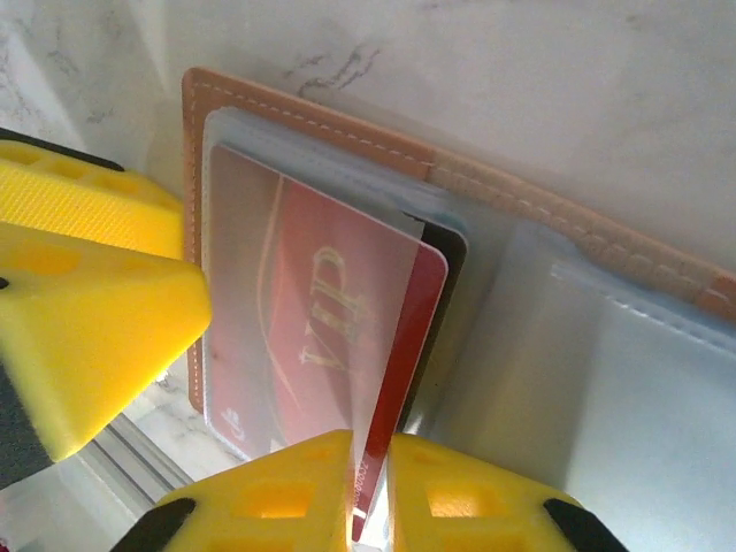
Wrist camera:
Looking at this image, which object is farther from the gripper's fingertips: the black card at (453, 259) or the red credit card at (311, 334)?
The black card
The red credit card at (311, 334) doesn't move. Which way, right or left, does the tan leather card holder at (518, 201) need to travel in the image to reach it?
Left
